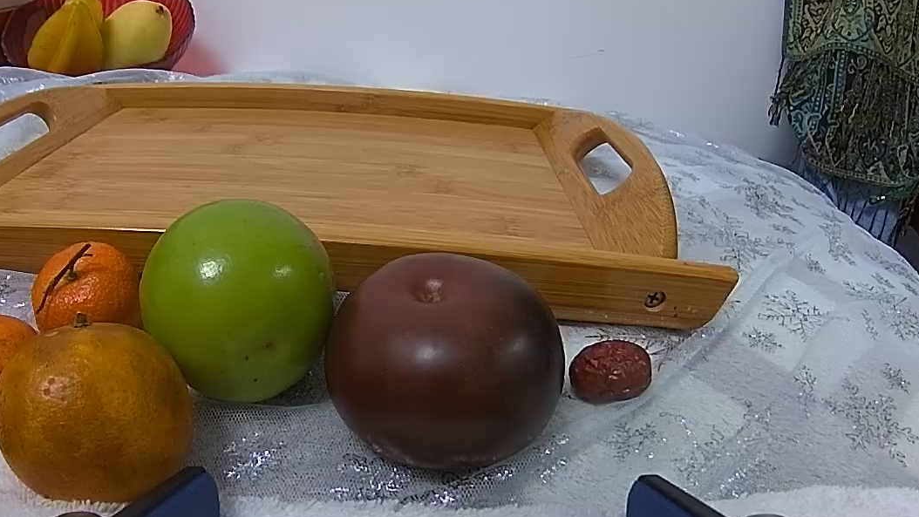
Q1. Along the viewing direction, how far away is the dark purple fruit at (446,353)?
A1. 6.0 inches

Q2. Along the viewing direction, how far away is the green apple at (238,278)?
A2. 6.5 inches

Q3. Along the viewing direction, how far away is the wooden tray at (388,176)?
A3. 12.7 inches

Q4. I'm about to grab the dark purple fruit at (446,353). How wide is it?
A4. 2.5 inches

